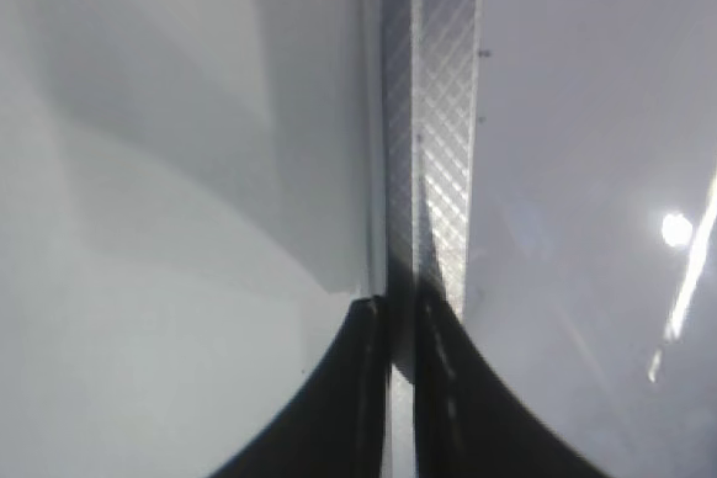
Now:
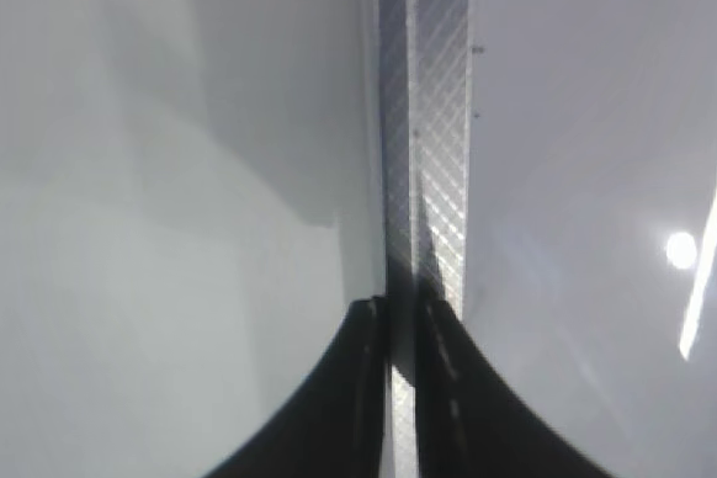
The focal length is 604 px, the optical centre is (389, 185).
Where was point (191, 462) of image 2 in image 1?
[141, 451]
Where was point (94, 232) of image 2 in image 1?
[14, 186]
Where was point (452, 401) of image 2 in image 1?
on the gripper
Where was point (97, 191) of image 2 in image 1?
[17, 136]
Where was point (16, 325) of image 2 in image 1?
out of view
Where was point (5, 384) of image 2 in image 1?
out of view
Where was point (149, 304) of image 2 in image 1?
[86, 274]
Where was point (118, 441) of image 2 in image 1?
[55, 429]
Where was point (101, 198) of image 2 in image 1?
[22, 145]
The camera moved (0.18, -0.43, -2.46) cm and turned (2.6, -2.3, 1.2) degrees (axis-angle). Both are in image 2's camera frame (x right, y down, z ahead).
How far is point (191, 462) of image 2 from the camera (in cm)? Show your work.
Same point in image 1: (141, 451)
Lens distortion: small
With the camera's turn undone = (141, 451) rotated by (-2.6, 2.3, -1.2) degrees = (170, 485)
Disparity in y = 485 - 462 = 23 px
Pixels from centre = 485 - 185 = 300 px
Depth = (focal length · move down - pixels from centre · move ahead) / disparity = (604 · (-0.43) - 300 · (-2.46)) / 23 = (-259.72 - (-738)) / 23 = 478.28 / 23 = 20.8 cm
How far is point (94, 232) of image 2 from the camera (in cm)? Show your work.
Same point in image 1: (14, 186)
Lens distortion: small
With the camera's turn undone = (14, 186) rotated by (-2.6, 2.3, -1.2) degrees = (47, 221)
Disparity in x = 47 - 94 = -47 px
Pixels from centre = 47 - 389 = -342 px
Depth = (focal length · move right - pixels from centre · move ahead) / disparity = (604 · 0.18 - (-342) · (-2.46)) / (-47) = (108.72 - 841.32) / (-47) = -732.6 / (-47) = 15.6 cm
